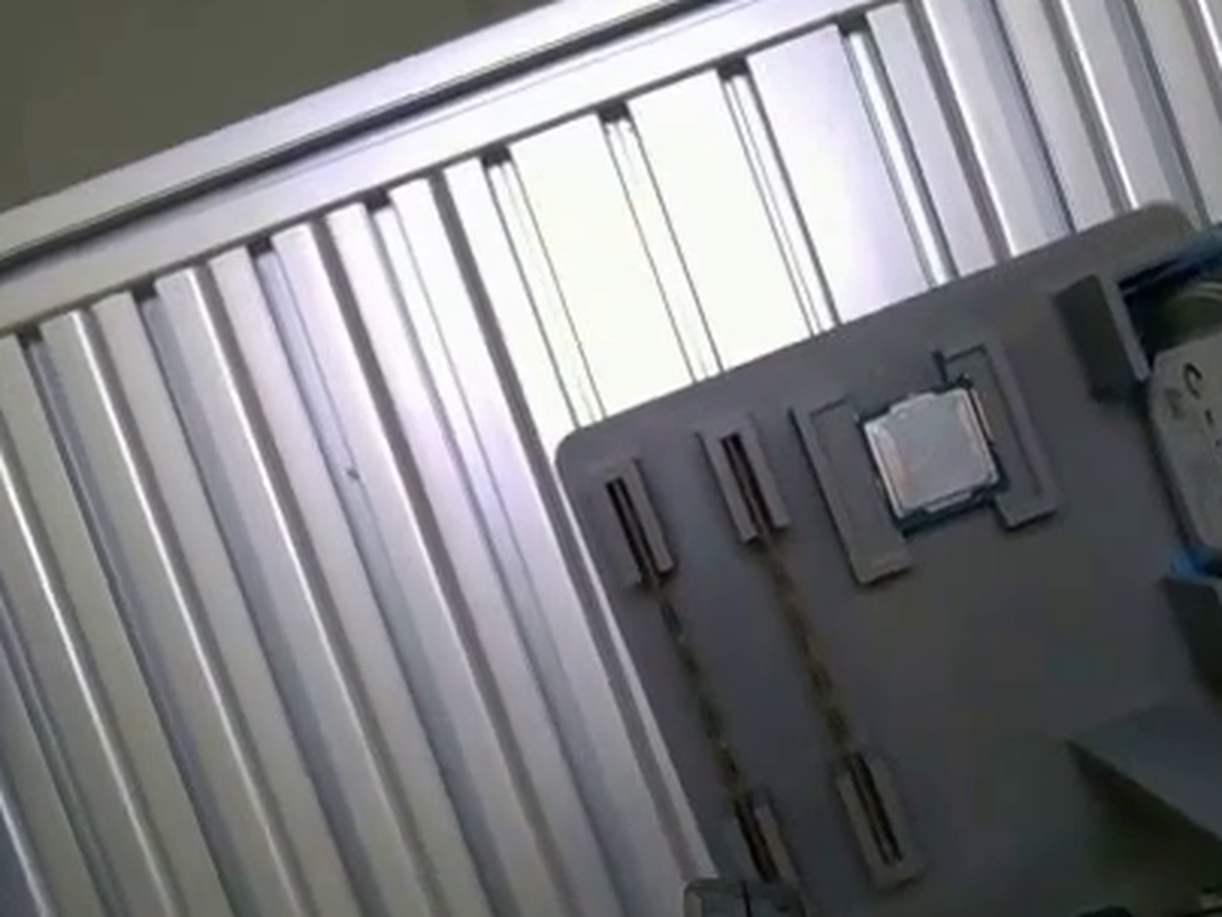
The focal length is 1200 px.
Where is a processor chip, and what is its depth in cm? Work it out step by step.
Position in the image: (930, 443)
Opposite edges: (914, 399), (952, 511)
Span in pixels = √((952 - 914)² + (511 - 399)²) = 118 px
Real span ≈ 3.5 cm
Distance = focal length × real span / span in pixels = 1200 × 3.5 / 118 = 35.6 cm
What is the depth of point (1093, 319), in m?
0.337
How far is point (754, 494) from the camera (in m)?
0.348
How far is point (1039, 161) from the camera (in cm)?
36.5
